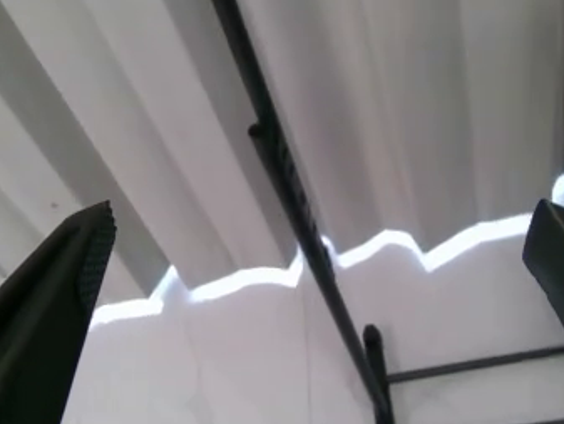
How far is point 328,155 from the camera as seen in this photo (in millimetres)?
1150

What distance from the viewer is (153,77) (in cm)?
99.0

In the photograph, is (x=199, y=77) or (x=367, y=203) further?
(x=367, y=203)

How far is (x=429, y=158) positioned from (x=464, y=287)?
0.291m

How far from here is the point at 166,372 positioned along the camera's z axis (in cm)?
124.3

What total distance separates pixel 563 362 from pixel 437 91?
56.6 cm

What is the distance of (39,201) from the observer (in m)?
1.178

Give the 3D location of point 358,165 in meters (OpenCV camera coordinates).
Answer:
(0.165, -0.100, 1.171)

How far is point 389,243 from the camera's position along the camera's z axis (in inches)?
51.24

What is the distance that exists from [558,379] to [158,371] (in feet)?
2.784

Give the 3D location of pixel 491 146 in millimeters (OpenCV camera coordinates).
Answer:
(433, -135, 1128)

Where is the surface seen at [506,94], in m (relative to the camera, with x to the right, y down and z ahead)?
(0.429, -0.224, 1.046)

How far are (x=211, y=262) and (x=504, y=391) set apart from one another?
704 mm

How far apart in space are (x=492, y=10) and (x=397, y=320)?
63.4 centimetres

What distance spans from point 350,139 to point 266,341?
485 mm

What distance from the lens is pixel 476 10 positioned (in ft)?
3.059

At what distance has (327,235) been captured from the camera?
1315mm

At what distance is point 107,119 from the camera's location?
104.8 cm

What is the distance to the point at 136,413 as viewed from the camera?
1194mm

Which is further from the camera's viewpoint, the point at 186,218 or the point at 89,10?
the point at 186,218

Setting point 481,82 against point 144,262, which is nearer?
point 481,82
